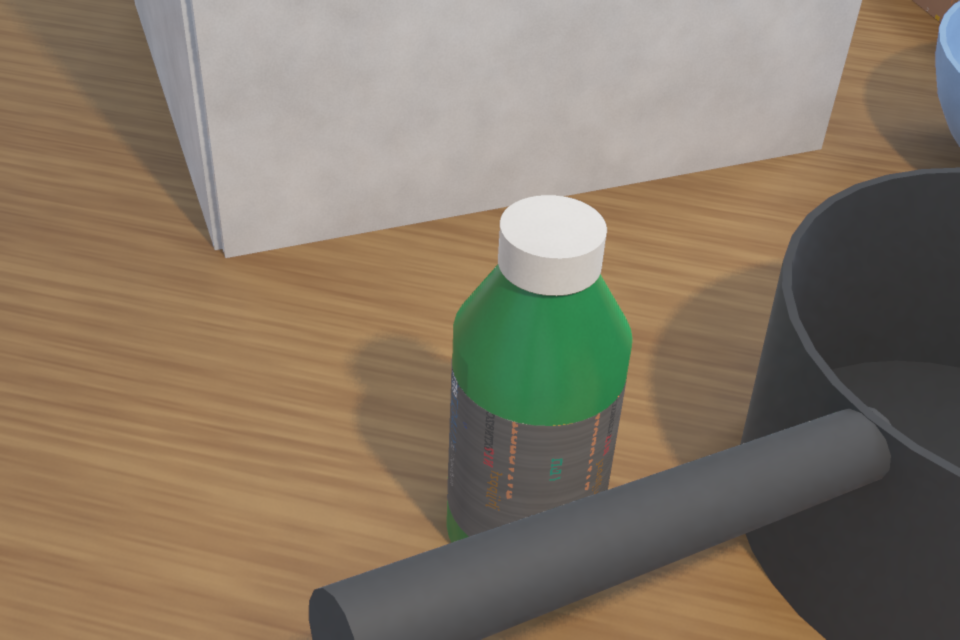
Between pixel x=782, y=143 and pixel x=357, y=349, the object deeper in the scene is pixel x=782, y=143.
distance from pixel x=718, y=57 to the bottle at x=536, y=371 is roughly 274mm
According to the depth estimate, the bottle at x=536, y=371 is 328mm from the camera.
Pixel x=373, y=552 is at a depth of 396mm.
